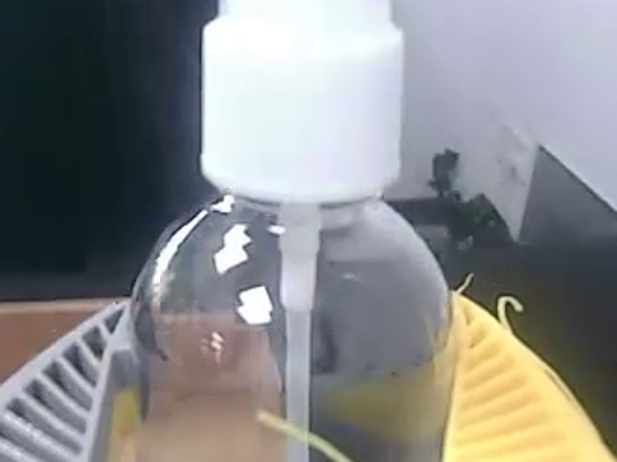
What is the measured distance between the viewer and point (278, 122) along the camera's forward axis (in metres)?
0.10

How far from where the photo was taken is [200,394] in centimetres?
10.5

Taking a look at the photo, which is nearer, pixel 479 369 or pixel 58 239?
pixel 479 369

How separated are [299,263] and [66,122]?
1.821ft

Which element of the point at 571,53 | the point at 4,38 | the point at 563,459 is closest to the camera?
the point at 563,459

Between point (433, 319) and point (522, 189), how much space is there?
158.2cm

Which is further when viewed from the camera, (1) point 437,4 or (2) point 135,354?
(1) point 437,4

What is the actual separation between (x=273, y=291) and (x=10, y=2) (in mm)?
544

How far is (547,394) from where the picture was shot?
0.10 m

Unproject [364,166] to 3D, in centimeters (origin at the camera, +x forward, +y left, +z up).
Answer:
(10.2, -0.7, 0.8)

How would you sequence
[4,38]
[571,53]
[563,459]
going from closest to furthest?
[563,459]
[4,38]
[571,53]

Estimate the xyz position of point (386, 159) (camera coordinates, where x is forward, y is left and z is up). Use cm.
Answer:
(10.4, -1.0, 0.9)

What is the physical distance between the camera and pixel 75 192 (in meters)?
0.65

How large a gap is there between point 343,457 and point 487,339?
2.7cm

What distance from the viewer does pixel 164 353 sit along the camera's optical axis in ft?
0.35

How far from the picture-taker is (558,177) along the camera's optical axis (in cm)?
152.4

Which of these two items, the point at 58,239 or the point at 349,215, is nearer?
the point at 349,215

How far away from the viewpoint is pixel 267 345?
102mm

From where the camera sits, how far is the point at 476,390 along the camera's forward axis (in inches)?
4.29

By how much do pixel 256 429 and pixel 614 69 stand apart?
1.36m

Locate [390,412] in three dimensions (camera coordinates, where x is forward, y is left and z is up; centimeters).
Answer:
(10.5, -1.0, -2.2)

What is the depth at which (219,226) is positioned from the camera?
0.354 ft
